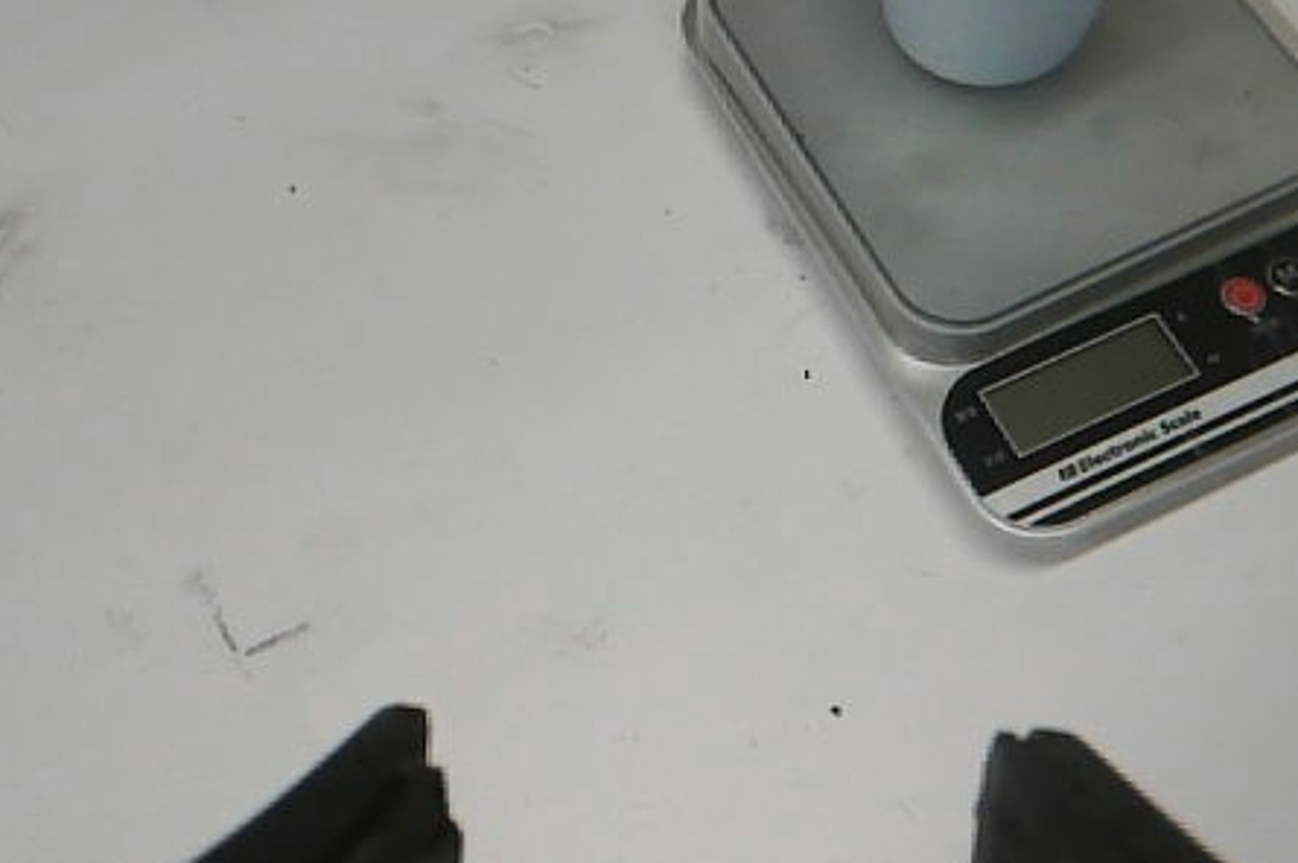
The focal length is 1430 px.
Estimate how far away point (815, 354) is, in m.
0.399
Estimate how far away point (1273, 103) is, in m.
0.390
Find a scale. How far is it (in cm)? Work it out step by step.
Position in the image: (1127, 278)
Endpoints: (849, 301), (1290, 33)
Apparent size = sqrt((1290 - 849)**2 + (301 - 33)**2) = 516 px
Physical size ~ 14.6 cm
Depth = focal length * physical size / apparent size = 1430 * 14.6 / 516 = 40.5 cm
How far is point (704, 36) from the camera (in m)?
0.412
